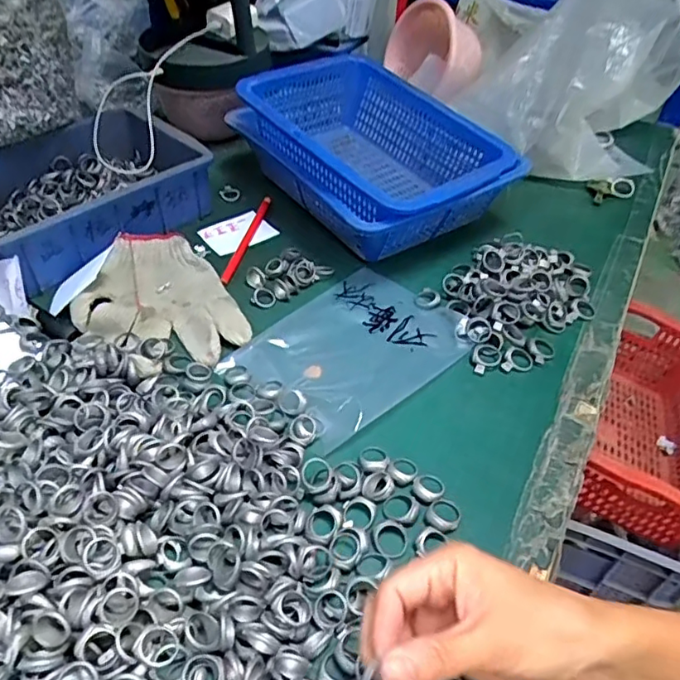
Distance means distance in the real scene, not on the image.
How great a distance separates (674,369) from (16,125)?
47.25 inches

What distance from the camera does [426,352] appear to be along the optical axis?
0.516m

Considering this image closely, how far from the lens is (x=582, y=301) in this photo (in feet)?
1.855

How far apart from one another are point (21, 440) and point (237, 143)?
1.687 ft

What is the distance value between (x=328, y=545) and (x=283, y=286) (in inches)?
10.66

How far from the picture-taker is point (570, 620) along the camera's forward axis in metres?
0.263

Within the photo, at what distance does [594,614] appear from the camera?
269 millimetres

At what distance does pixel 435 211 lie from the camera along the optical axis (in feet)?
1.846

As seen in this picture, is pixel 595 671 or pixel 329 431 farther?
pixel 329 431

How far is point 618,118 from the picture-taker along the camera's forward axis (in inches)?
32.86

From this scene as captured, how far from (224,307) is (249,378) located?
0.287 feet

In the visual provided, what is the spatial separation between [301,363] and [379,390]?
0.078 metres

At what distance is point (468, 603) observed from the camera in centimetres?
27.0

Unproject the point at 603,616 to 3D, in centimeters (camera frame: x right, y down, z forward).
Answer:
(12.3, 12.9, 27.1)

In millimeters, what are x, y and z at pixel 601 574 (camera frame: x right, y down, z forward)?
(420, 376, 930)

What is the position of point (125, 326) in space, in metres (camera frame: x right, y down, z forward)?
(-0.189, -0.012, 0.511)

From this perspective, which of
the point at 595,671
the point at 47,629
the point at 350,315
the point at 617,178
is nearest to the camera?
the point at 595,671

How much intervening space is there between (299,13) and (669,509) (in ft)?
2.979

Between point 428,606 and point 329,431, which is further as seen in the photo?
point 329,431

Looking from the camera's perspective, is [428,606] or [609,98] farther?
[609,98]

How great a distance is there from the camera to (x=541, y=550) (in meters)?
0.384

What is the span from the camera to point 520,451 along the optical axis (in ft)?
1.456

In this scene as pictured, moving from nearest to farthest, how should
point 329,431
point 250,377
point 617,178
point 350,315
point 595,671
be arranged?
point 595,671 < point 329,431 < point 250,377 < point 350,315 < point 617,178
